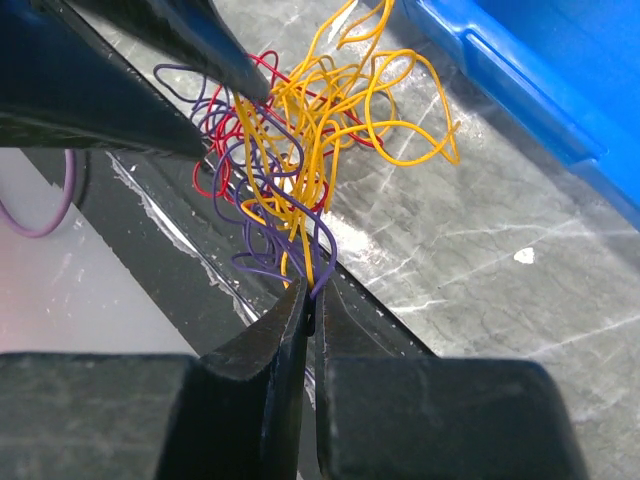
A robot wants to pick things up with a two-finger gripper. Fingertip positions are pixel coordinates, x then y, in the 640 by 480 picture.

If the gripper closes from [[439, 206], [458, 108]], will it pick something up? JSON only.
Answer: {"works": false, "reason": "slips"}

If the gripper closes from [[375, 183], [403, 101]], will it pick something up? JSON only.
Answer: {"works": true}

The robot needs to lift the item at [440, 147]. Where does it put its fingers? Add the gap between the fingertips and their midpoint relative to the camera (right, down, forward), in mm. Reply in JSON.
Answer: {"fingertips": [[400, 181], [418, 113]], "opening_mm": 39, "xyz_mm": [45, -50, 219]}

